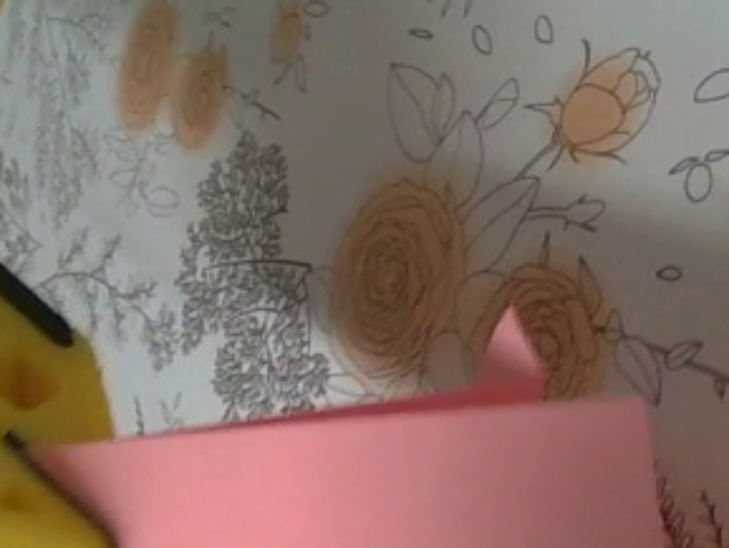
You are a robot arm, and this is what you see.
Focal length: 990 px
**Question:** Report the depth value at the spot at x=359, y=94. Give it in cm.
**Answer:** The spot at x=359, y=94 sits about 21.6 centimetres away.

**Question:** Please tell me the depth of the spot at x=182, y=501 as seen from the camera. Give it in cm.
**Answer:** I'd say 12.6 centimetres.

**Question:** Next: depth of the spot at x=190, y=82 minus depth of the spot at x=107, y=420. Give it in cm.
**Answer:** About 13.2 centimetres further away.

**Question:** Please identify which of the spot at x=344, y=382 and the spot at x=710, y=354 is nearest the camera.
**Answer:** It looks like the spot at x=710, y=354 is nearer.

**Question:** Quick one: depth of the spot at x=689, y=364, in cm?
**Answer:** Around 13.7 centimetres.

